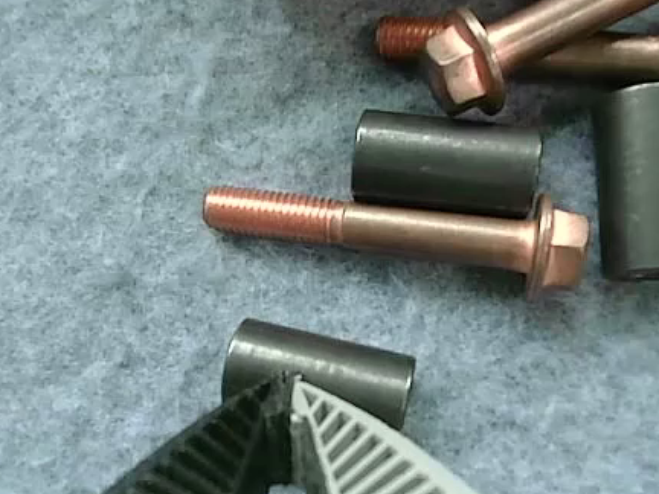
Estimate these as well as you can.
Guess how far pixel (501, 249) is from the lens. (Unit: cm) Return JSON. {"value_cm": 12.8}
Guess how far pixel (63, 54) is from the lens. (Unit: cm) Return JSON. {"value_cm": 16.0}
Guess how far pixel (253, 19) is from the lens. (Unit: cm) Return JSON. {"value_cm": 15.5}
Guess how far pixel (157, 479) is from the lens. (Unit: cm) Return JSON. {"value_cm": 9.7}
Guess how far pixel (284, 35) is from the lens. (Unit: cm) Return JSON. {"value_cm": 15.4}
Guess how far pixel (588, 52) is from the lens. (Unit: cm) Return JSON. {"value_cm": 13.5}
